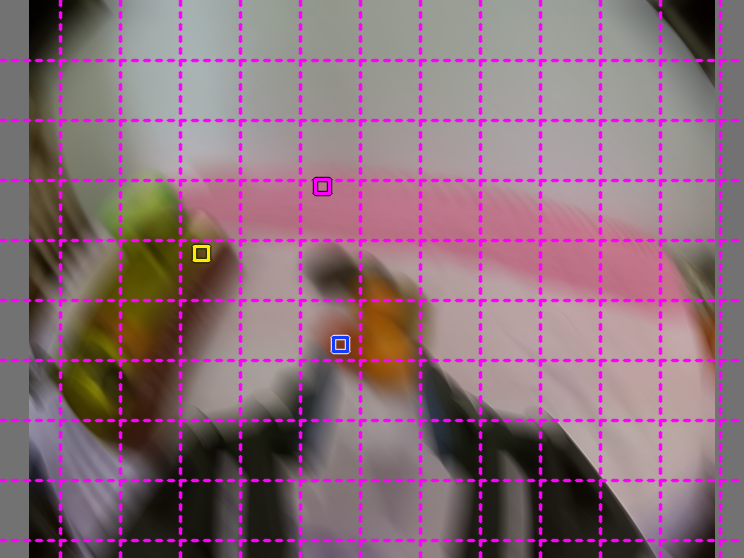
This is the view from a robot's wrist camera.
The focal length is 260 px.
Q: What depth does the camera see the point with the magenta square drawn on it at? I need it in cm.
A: 34.8cm.
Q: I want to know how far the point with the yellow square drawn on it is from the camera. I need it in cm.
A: 19.7cm.
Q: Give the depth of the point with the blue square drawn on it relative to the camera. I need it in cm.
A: 17.3cm.
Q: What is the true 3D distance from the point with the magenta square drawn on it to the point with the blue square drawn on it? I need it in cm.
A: 25.5cm.
